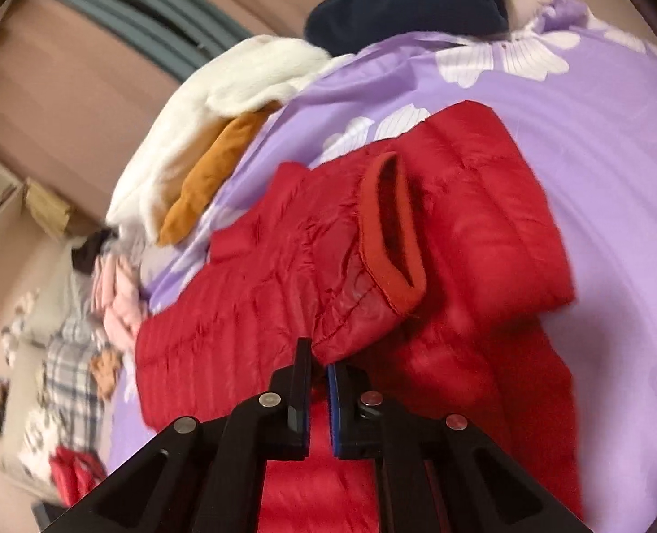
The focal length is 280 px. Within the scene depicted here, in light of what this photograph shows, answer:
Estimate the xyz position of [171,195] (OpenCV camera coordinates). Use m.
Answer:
(-0.285, -0.134, 0.435)

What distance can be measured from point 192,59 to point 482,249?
1.245 m

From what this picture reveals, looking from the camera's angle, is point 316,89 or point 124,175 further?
point 124,175

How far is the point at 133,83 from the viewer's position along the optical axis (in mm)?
771

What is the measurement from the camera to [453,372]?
0.335ft

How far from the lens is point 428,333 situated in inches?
4.50

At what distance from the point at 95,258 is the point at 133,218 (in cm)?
96.6

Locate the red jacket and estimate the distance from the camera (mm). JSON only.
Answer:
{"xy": [475, 219], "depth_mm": 108}

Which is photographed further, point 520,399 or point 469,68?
point 469,68

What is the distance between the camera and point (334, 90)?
0.997ft

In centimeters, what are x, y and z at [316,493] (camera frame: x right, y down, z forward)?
(-0.5, 11.8, 10.7)

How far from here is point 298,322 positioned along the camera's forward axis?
0.466 feet

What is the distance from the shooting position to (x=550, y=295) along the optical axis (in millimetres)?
81

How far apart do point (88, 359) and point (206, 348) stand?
3.077 feet

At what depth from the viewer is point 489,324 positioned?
95 mm

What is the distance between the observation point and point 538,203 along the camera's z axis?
0.097 meters

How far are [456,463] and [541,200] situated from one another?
0.376 feet

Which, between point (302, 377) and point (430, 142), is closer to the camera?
point (302, 377)
